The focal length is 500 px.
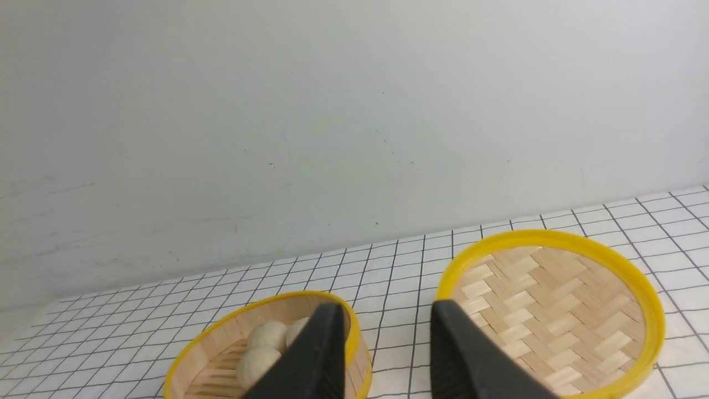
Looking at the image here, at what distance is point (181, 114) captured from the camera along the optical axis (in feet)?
2.762

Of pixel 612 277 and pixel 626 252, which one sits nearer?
pixel 612 277

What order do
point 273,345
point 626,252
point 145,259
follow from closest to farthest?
1. point 273,345
2. point 626,252
3. point 145,259

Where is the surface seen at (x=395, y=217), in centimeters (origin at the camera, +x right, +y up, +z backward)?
(5.2, -1.5, -85.1)

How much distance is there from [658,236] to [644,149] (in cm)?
14.5

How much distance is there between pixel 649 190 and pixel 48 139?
3.336 feet

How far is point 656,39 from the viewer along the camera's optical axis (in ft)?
2.191

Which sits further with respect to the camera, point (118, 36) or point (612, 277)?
point (118, 36)

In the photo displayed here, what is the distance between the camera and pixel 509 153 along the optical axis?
0.770 m

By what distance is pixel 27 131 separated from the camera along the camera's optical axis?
36.05 inches

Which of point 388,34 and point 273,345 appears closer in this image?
point 273,345

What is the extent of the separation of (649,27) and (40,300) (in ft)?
4.053

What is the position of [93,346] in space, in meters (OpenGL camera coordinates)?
(-0.436, -0.221, -0.811)

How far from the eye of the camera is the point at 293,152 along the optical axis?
0.833m

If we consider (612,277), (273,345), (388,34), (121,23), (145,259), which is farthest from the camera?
(145,259)

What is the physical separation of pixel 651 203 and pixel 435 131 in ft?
1.089

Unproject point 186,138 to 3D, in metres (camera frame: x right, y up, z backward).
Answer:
(-0.304, 0.119, -0.860)

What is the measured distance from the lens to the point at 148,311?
874 mm

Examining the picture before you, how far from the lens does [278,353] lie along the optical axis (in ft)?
1.855

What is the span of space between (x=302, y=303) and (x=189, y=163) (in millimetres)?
376

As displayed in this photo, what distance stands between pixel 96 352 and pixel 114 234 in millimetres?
262

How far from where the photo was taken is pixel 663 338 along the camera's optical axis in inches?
18.26

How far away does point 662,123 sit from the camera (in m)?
0.713
